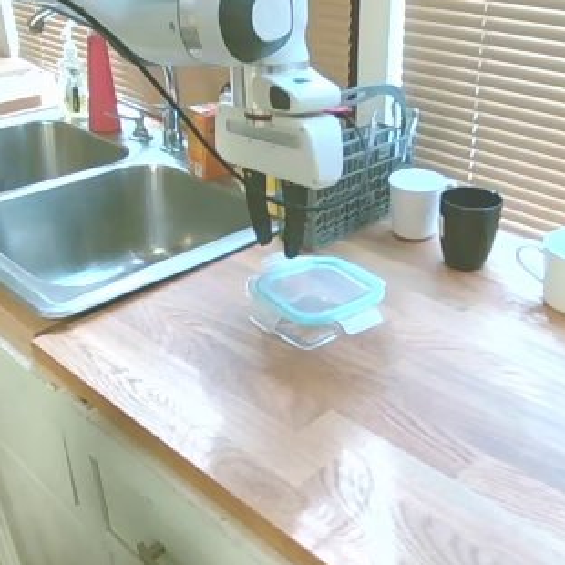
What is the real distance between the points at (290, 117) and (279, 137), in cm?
4.8
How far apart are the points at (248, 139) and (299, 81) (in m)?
0.114
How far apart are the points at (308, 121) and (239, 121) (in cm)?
13.8
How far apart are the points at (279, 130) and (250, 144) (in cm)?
6.1
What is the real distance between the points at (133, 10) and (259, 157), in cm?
21.3
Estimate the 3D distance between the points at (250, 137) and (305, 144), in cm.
10.7
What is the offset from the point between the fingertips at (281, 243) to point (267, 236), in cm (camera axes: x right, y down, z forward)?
-1.9, -1.0, 1.0
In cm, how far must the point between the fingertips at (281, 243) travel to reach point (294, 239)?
3.3
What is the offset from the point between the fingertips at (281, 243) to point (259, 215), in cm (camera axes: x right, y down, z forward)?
-2.7, -3.4, 0.0
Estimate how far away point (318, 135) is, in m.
0.737
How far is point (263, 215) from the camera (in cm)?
87.0
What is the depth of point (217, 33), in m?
0.651
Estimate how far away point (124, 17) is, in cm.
68.0
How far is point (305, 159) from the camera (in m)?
0.756
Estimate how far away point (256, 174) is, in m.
0.852
